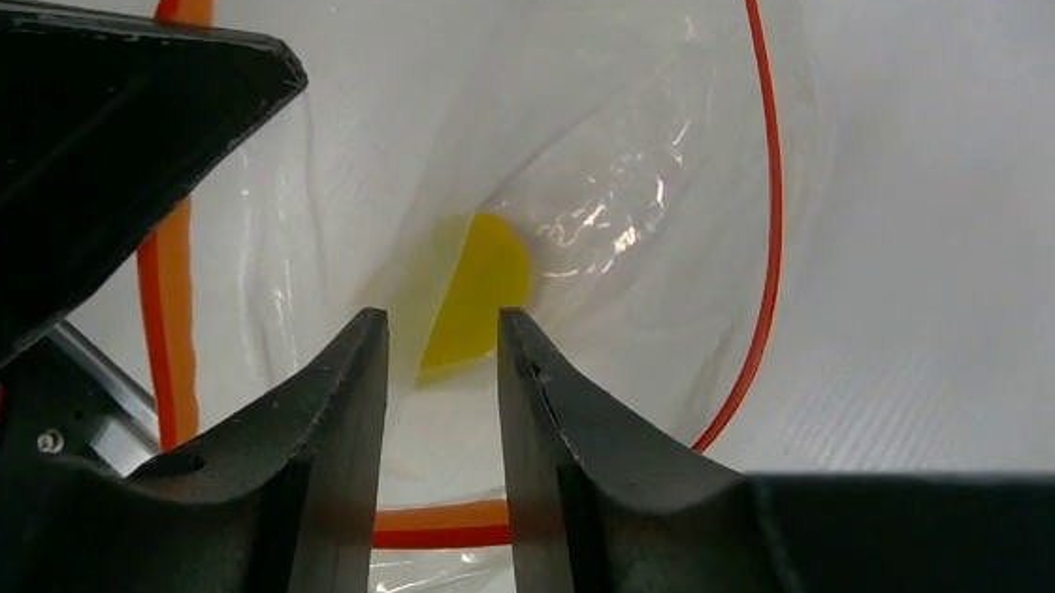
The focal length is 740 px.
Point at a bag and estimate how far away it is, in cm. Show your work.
Location: (537, 125)
Edges: (143, 291), (822, 165)
Apparent span = sqrt((822 - 143)**2 + (291 - 165)**2) = 691 px
Actual span ~ 34.5 cm
Depth = focal length * actual span / apparent span = 740 * 34.5 / 691 = 36.9 cm
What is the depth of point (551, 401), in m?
0.095
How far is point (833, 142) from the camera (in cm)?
31.7
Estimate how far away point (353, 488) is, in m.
0.099
